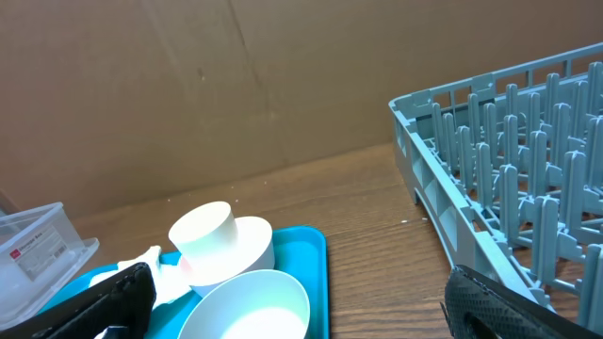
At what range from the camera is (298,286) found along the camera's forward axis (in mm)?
285

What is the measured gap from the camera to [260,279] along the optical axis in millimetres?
309

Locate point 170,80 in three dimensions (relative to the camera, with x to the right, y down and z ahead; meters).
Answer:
(-0.249, -0.170, 0.589)

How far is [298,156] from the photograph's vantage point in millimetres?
641

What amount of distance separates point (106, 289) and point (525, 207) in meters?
0.371

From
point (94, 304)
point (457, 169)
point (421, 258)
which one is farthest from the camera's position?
point (457, 169)

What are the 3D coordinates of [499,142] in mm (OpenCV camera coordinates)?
(285, -36, 430)

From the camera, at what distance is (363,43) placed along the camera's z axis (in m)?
0.533

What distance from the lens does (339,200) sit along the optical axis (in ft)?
1.571

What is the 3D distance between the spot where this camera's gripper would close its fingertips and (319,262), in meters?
0.274

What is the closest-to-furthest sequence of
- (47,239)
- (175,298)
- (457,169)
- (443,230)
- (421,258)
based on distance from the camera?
(443,230), (421,258), (175,298), (457,169), (47,239)

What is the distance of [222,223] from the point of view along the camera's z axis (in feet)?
1.104

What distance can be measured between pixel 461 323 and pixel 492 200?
30.7cm

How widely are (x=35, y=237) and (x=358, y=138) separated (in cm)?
58.3

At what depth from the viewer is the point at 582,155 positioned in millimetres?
235

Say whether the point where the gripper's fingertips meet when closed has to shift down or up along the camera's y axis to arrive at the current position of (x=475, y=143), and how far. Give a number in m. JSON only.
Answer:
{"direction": "up", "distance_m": 0.072}

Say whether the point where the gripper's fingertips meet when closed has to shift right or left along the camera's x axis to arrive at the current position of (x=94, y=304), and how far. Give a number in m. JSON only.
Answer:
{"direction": "left", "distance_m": 0.046}

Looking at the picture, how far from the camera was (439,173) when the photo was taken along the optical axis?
275mm

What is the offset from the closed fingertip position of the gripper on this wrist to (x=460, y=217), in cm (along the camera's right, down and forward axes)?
(11.8, 0.1, 12.8)

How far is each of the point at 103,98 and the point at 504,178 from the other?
2.275ft

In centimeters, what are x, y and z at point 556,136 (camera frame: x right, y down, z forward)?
(29.8, -3.7, 34.9)

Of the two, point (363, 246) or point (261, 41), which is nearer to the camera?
point (363, 246)

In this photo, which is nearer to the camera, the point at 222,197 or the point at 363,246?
the point at 363,246

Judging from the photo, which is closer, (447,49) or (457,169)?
(457,169)

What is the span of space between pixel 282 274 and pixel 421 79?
438 millimetres

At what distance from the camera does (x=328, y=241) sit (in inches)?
15.78

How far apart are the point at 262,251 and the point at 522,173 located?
343 millimetres
